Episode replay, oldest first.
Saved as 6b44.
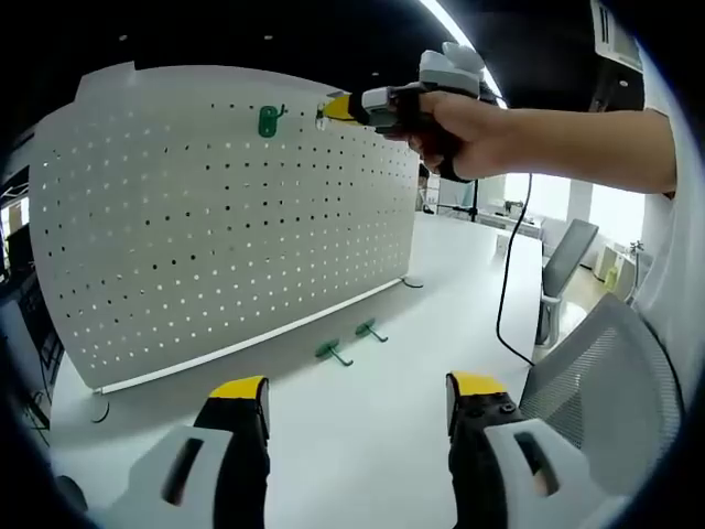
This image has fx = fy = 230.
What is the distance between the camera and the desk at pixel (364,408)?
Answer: 23.6 cm
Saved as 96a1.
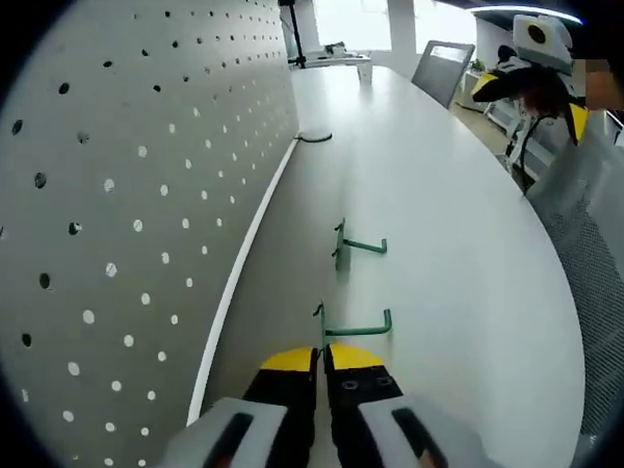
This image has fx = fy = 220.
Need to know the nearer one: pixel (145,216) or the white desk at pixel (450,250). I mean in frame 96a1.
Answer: pixel (145,216)
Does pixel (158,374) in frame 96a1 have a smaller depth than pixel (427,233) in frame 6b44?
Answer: yes
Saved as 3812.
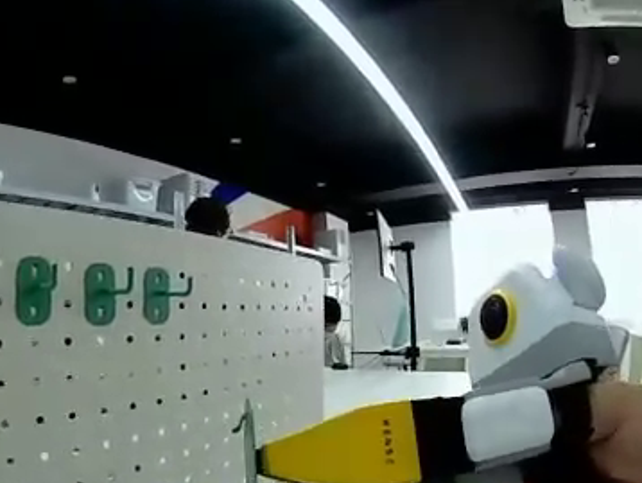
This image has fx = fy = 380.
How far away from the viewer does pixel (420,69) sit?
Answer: 294.8 cm
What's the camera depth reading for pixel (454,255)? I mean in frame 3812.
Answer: 585.2 cm
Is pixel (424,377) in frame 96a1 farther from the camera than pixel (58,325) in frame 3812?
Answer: no
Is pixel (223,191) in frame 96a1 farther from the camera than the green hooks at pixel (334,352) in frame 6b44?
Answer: no
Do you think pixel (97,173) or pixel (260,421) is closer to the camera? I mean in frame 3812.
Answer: pixel (260,421)
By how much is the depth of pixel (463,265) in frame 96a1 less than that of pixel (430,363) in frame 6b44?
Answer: 15.5 cm
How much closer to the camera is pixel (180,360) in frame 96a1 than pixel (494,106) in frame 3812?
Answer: 337.3 cm
